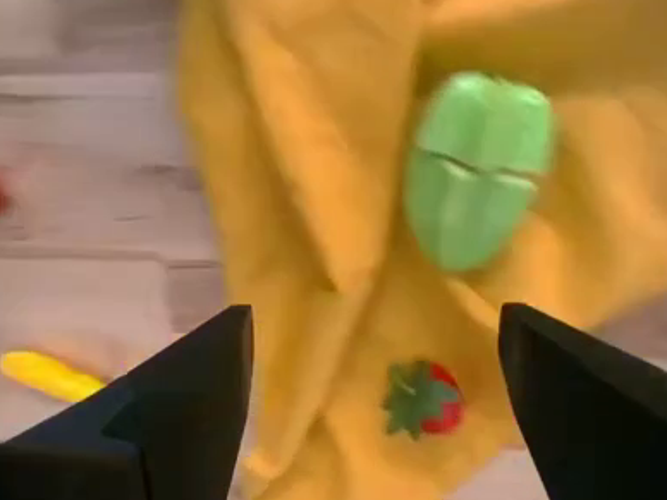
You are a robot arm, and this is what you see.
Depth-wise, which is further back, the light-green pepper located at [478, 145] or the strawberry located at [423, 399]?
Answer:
The strawberry.
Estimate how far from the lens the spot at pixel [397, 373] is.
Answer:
10.6 inches.
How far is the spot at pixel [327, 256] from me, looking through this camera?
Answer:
9.2 inches.
